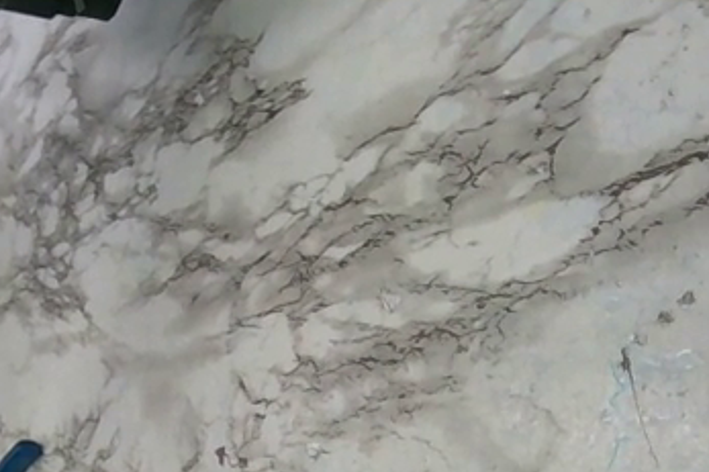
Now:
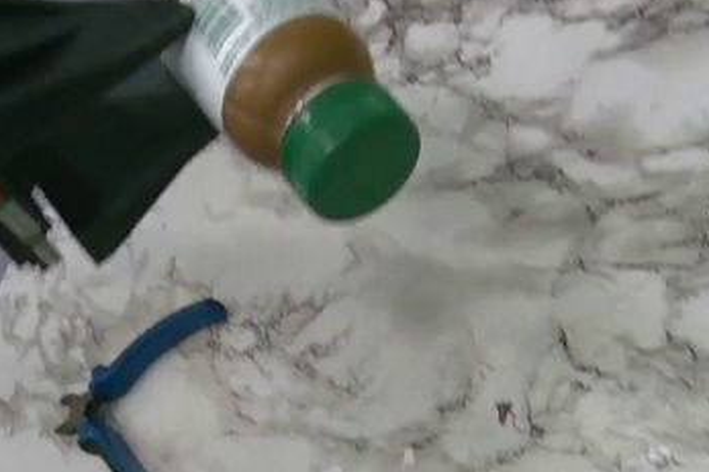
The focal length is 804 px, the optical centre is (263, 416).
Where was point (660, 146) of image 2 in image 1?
[262, 217]
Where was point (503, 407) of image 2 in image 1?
[220, 452]
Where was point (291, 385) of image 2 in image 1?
out of view
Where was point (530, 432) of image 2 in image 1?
[239, 464]
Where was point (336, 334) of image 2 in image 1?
[111, 436]
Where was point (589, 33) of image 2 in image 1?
[206, 147]
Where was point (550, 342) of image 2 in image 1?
[235, 389]
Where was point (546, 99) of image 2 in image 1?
[193, 205]
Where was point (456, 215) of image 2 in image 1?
[162, 313]
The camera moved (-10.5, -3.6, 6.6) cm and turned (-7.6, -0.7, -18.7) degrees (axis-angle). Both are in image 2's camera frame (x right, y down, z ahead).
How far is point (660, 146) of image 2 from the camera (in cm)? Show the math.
In image 1: (262, 217)
Lens distortion: small
Corrected for the turn = (262, 217) rotated by (7.6, 0.7, 18.7) degrees = (356, 114)
Disparity in x = 356 - 660 = -304 px
Pixels from centre = 356 - 263 = 93 px
Depth = (focal length · move right - pixels from centre · move ahead) / disparity = (804 · (-10.5) - 93 · 6.6) / (-304) = (-8442 - 613.8) / (-304) = -9055.8 / (-304) = 29.8 cm
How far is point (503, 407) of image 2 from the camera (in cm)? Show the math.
In image 1: (220, 452)
Lens distortion: small
Corrected for the turn = (220, 452) rotated by (7.6, 0.7, 18.7) degrees = (238, 333)
Disparity in x = 238 - 503 = -265 px
Pixels from centre = 238 - 263 = -25 px
Depth = (focal length · move right - pixels from centre · move ahead) / disparity = (804 · (-10.5) - (-25) · 6.6) / (-265) = (-8442 - (-165)) / (-265) = -8277 / (-265) = 31.2 cm
